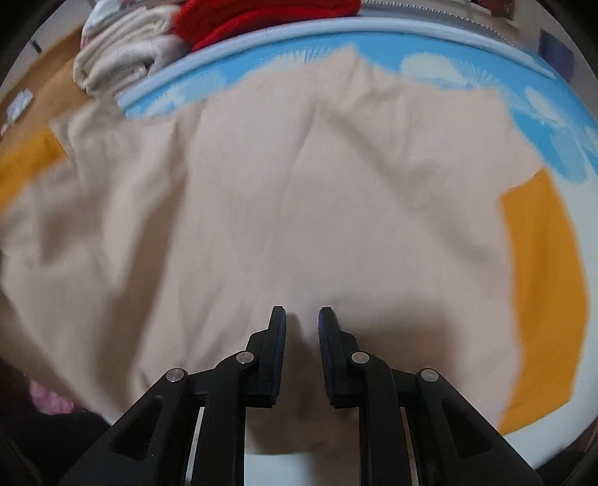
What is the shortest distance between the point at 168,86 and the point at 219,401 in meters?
0.749

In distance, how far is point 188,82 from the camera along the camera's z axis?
1.380 ft

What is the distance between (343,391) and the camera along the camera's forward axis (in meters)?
0.067

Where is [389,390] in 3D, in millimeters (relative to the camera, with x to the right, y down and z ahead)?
(29, 44, 61)

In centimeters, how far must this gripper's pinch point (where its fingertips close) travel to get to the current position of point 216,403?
7.9

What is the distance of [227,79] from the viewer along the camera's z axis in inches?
14.26

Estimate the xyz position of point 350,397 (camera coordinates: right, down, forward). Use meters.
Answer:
(0.017, 0.049, 0.066)

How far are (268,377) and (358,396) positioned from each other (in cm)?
3.2

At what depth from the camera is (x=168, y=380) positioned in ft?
0.209

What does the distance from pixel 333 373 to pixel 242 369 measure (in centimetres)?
3.3

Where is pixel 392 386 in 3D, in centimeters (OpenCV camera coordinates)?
(3.0, 4.4, 6.2)

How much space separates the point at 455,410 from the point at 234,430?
0.220 feet

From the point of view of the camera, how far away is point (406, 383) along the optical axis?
0.068 meters

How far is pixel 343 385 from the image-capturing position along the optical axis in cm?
6.9

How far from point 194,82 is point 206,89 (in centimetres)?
10.2

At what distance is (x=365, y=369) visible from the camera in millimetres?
72

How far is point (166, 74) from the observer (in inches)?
18.14

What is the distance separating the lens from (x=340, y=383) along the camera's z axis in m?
0.070

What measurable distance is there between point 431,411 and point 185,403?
7.9cm
